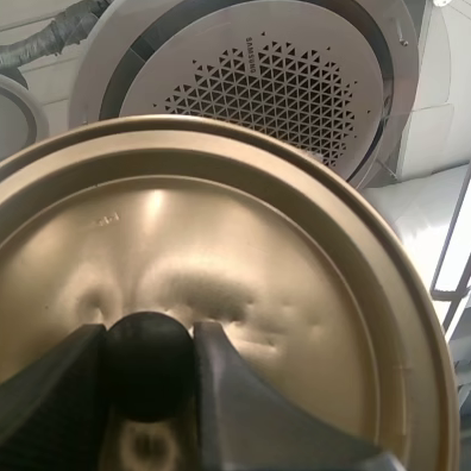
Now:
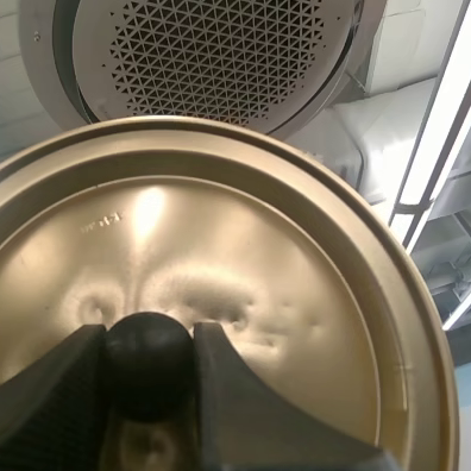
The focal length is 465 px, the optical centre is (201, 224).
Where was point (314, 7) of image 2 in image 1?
[345, 102]
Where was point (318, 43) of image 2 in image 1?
[349, 134]
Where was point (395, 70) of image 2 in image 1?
[427, 157]
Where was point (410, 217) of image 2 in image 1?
[447, 303]
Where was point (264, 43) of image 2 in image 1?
[297, 133]
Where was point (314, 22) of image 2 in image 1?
[345, 114]
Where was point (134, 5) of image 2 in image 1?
[176, 98]
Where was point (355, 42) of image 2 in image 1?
[385, 133]
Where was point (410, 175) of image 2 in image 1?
[445, 261]
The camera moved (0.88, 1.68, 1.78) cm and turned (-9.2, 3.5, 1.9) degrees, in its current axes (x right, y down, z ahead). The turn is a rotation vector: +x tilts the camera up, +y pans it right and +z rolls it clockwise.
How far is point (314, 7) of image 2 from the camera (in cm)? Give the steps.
Same point in image 1: (345, 102)
Lens distortion: small
With the camera's turn undone = (345, 102) rotated by (9.2, -3.5, -1.9) degrees = (316, 16)
Shift in y = 16 − 7 = 9 px, too small to triangulate
Depth ≈ 122.6 cm
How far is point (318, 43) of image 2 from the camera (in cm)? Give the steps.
Same point in image 1: (349, 134)
Lens distortion: small
With the camera's turn undone = (349, 134) rotated by (9.2, -3.5, -1.9) degrees = (320, 51)
Shift in y = 51 − 43 = 8 px, too small to triangulate
Depth ≈ 134.9 cm
